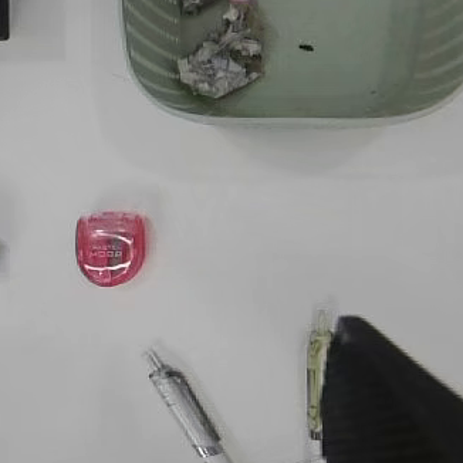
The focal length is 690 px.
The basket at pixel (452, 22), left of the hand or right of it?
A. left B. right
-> B
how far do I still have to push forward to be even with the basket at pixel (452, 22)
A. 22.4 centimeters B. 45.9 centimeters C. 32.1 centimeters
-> A
